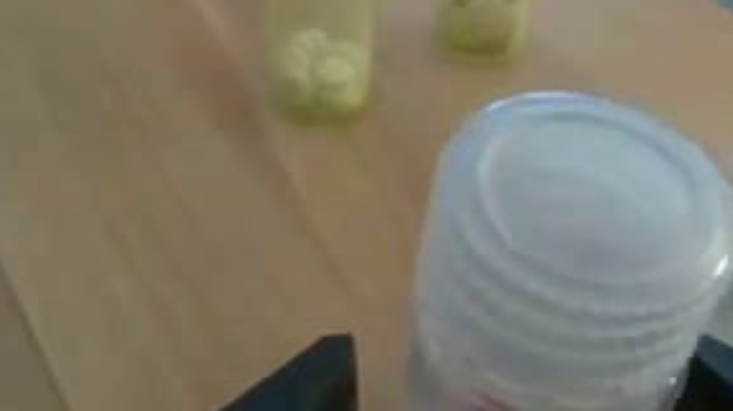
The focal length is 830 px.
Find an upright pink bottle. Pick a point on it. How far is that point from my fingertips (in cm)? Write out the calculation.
Where the fingertips would meet: pixel (524, 366), depth ≈ 10.9 cm
Upright pink bottle: pixel (572, 327), depth ≈ 8.3 cm
Forward = object depth - fingertip depth = 8.3 - 10.9 = -2.6 cm
Right of the fingertips ≈ 0.2 cm
Down from the fingertips ≈ -0.8 cm
Total distance = √(forward² + right² + down²) = √((-2.6)² + 0.2² + (-0.8)²) = 2.7 cm
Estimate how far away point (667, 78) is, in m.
0.206
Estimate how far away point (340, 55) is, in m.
0.170
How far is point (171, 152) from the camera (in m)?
0.164
